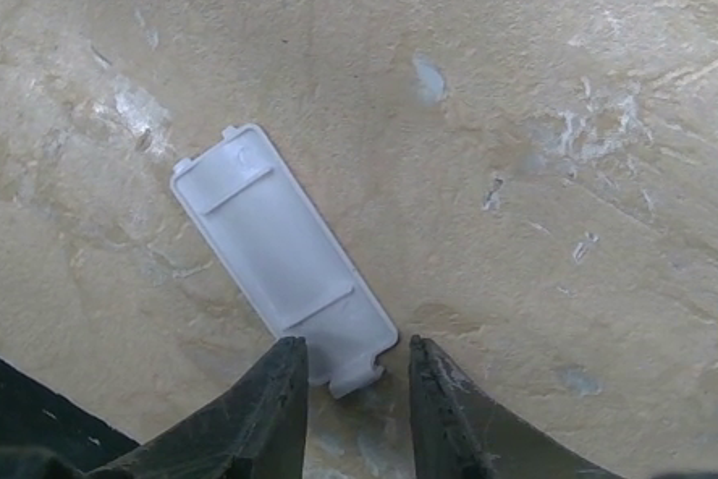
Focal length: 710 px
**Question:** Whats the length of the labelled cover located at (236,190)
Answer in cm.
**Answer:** That's around 6.1 cm.

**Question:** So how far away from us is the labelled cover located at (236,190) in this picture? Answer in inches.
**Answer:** The camera is 5.9 in from the labelled cover located at (236,190).

